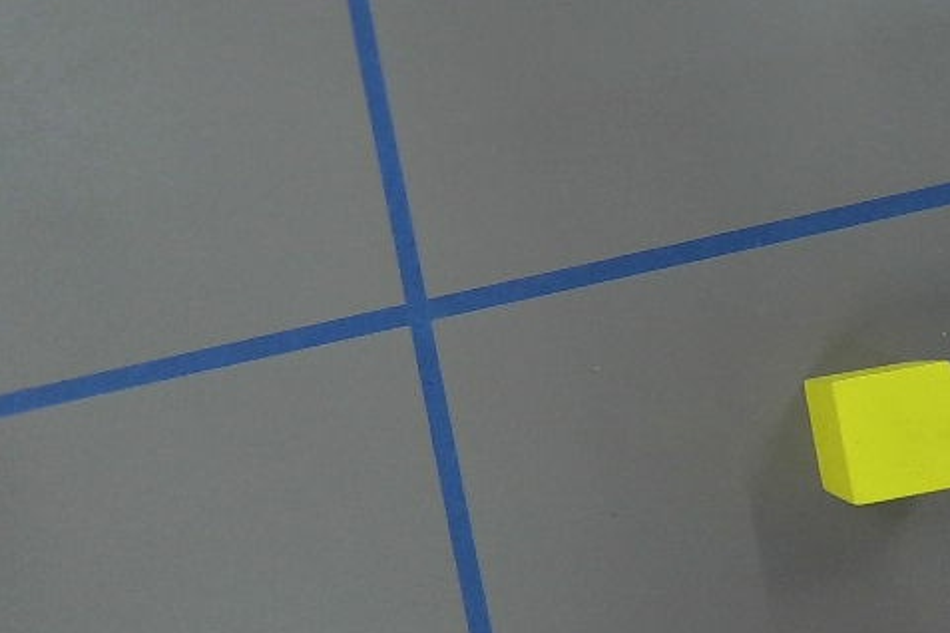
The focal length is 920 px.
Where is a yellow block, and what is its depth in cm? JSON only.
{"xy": [887, 422], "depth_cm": 36.5}
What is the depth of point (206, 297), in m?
0.423
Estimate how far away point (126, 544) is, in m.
0.415
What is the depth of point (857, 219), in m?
0.421
